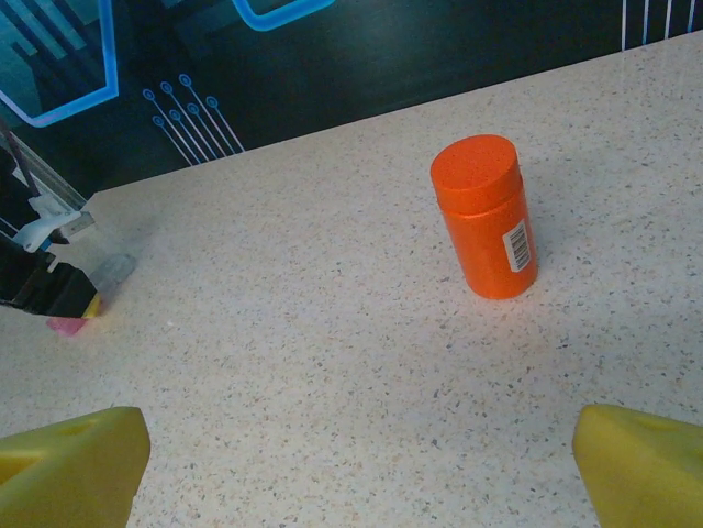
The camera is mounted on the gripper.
1. Estimate the straight-line distance from the gripper tips to the orange bottle located at <487, 215>.
[A] 95mm [B] 188mm
[B]
2. Determine whether the white barcode sticker located at <517, 248> is within 120mm of the end-effector fingertips.
[A] Yes [B] No
[B]
